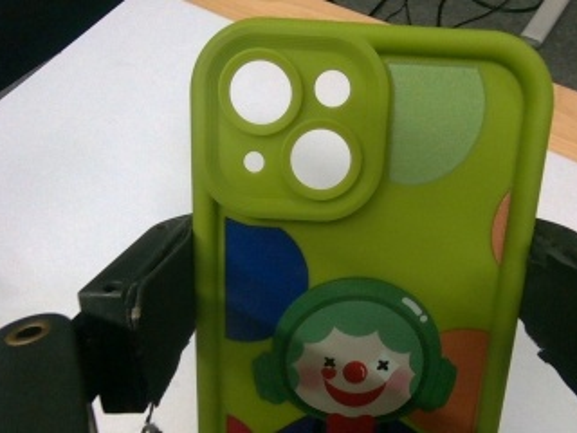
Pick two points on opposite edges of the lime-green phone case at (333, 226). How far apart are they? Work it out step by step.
Real span ~ 6.8 cm
Edge pixels: (193, 226), (532, 226)
Span in pixels = 532 - 193 = 339 px
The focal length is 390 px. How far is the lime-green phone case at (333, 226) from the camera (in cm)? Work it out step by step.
Depth = focal length * real span / span in pixels = 390 * 6.8 / 339 = 7.8 cm
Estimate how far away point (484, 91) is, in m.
0.074
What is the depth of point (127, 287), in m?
0.062
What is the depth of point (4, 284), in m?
0.286
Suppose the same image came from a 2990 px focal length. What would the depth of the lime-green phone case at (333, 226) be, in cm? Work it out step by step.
Depth = focal length * real span / span in pixels = 2990 * 6.8 / 339 = 60.0 cm
